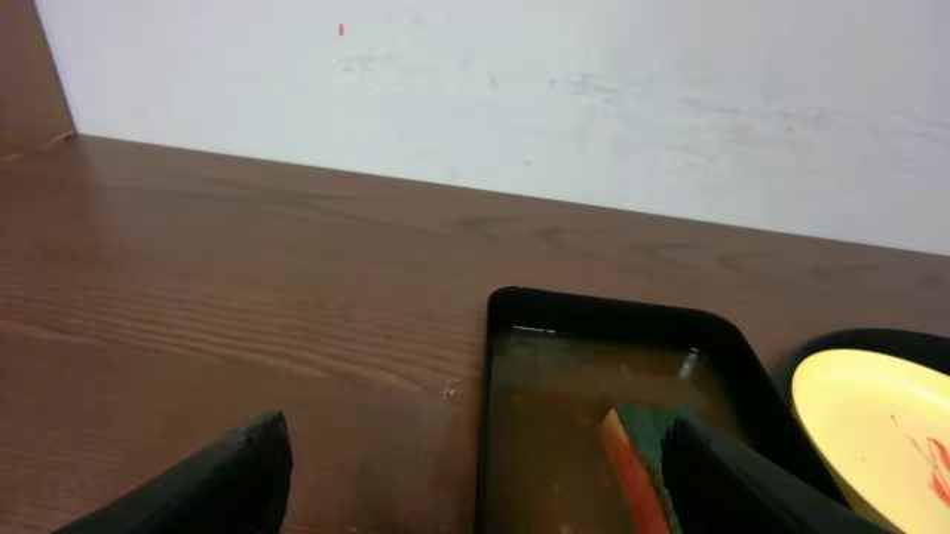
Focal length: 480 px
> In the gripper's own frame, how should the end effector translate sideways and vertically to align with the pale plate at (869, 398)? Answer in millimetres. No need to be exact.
Right 285 mm / down 167 mm.
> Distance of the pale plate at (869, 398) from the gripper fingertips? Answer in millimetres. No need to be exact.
About 387 mm.
